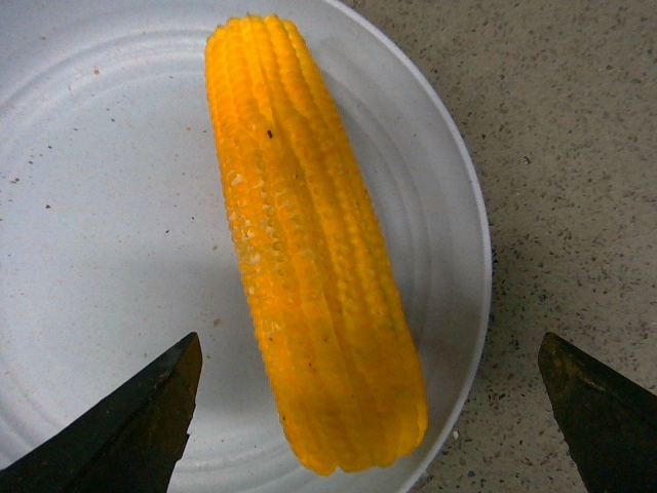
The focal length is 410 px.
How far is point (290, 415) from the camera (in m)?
0.121
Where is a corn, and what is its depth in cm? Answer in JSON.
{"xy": [341, 358], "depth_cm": 11.8}
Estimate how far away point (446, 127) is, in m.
0.146
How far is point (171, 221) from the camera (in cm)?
16.2
